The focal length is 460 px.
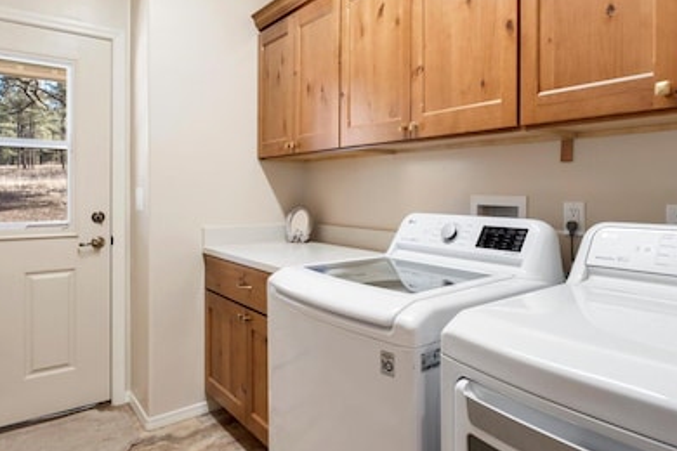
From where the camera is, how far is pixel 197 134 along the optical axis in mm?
2538

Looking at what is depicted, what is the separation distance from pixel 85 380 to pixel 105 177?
43.6 inches

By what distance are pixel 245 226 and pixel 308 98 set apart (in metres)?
0.85

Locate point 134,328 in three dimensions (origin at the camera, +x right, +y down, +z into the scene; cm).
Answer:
(-111, 56, 270)

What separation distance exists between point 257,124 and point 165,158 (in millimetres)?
563

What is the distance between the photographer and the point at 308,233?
2726 mm

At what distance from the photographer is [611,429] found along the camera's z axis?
0.62 meters

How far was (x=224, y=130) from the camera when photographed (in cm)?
263

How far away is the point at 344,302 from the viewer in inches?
44.2

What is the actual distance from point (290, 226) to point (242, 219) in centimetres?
28

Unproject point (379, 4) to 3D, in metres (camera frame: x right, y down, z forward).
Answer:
(0.17, -0.89, 1.81)

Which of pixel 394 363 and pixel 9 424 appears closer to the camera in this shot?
pixel 394 363

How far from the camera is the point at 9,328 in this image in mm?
2486

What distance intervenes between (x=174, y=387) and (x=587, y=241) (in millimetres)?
2157

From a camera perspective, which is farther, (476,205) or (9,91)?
(9,91)

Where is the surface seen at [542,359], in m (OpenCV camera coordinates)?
(0.32, 0.21, 0.71)

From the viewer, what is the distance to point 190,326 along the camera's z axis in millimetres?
2573

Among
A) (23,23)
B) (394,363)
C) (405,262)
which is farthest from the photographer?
(23,23)

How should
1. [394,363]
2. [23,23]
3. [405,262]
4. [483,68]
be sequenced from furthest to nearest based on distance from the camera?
[23,23]
[405,262]
[483,68]
[394,363]

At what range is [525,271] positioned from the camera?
133 centimetres

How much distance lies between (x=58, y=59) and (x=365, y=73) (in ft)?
5.62

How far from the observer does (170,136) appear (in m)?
2.46

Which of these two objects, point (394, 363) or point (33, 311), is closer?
point (394, 363)
